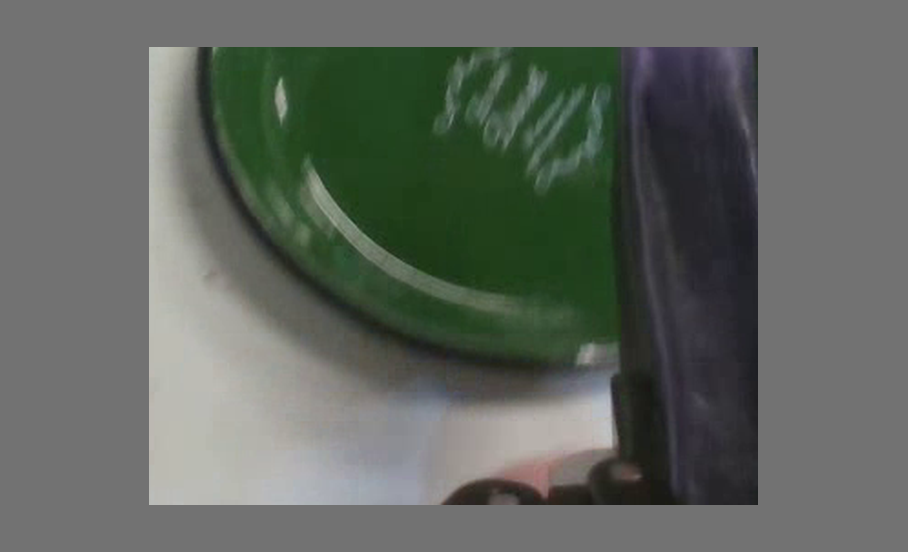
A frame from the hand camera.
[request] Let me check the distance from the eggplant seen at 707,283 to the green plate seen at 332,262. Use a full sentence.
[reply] From the eggplant seen at 707,283 to the green plate seen at 332,262 it is 208 millimetres.
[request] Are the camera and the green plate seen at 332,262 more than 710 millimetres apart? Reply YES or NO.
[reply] NO.
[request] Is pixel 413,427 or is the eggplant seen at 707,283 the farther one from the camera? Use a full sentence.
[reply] Of pixel 413,427 and the eggplant seen at 707,283, the one with the larger depth is pixel 413,427.
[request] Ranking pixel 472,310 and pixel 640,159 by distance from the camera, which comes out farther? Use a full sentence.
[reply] Measured from the camera, the farther of pixel 472,310 and pixel 640,159 is pixel 472,310.
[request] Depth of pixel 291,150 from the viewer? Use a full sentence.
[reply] The range from the camera to pixel 291,150 is 394 millimetres.
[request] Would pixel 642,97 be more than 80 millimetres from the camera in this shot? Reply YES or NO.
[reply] YES.
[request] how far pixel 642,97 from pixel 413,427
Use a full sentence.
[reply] Pixel 642,97 and pixel 413,427 are 203 millimetres apart.
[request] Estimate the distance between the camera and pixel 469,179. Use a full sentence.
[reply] The distance between the camera and pixel 469,179 comes out to 403 millimetres.
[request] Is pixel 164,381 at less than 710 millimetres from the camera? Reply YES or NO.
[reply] YES.
